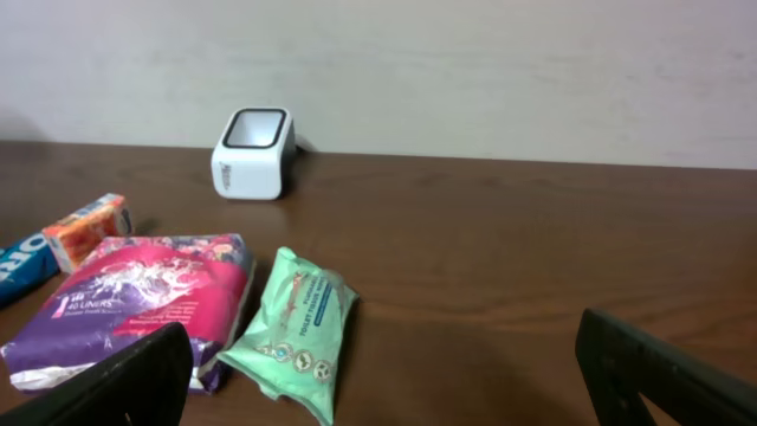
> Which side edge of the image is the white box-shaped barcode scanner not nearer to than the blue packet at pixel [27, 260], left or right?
left
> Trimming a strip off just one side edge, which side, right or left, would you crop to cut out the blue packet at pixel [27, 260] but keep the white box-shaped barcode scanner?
left
